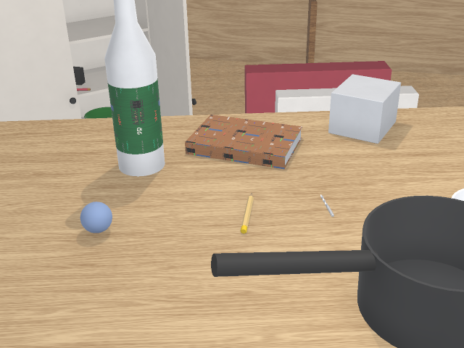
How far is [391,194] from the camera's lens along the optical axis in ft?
2.838

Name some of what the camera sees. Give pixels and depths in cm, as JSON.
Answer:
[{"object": "ball", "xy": [96, 217], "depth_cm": 76.6}, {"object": "box", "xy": [364, 108], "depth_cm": 99.3}]

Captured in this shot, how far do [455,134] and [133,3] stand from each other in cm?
60.8

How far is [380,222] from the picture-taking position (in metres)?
0.678

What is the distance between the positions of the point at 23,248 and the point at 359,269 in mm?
444

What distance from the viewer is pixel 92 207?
77.1 cm

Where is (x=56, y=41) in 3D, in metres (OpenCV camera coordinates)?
(-0.693, -0.523, 2.283)

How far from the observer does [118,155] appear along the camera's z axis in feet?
3.043

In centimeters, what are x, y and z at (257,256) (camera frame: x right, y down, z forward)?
(2.4, 7.9, 55.2)

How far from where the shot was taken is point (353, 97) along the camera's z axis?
0.994 m

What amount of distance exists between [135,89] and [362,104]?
1.285 ft

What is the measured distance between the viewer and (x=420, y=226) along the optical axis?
2.299ft

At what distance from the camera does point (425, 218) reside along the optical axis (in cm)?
69.5

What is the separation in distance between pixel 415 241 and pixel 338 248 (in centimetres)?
9.8

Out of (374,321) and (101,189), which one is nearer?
(374,321)

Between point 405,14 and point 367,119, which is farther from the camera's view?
point 405,14

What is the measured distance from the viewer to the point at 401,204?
2.236 feet

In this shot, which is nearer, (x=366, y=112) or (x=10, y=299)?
(x=10, y=299)
